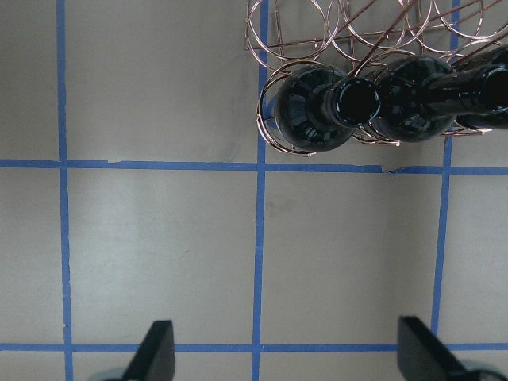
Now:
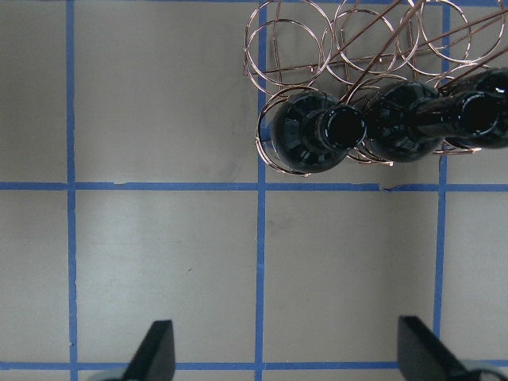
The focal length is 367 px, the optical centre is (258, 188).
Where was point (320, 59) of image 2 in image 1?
[325, 34]
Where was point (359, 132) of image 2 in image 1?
[373, 107]
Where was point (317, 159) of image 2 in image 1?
[322, 137]
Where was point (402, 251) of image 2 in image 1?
[403, 234]
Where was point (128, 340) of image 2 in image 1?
[124, 322]
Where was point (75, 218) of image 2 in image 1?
[68, 197]
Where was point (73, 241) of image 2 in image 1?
[66, 221]
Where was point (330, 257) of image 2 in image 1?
[330, 240]
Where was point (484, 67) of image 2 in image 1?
[497, 43]
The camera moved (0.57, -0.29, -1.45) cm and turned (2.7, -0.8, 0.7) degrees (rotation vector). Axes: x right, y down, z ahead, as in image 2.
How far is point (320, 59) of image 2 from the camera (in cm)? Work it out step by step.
Match in image 1: (325, 34)
Lens distortion: small
Without the rotation = (325, 34) rotated by (-2.7, 0.8, -0.7) degrees = (327, 53)
Disparity in x = 327 - 320 = 7 px, too small to triangulate
Depth ≈ 46.2 cm
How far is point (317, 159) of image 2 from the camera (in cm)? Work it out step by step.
Match in image 1: (322, 137)
Lens distortion: small
Without the rotation = (322, 137) rotated by (-2.7, 0.8, -0.7) degrees = (326, 154)
Disparity in x = 326 - 317 = 9 px, too small to triangulate
Depth ≈ 29.8 cm
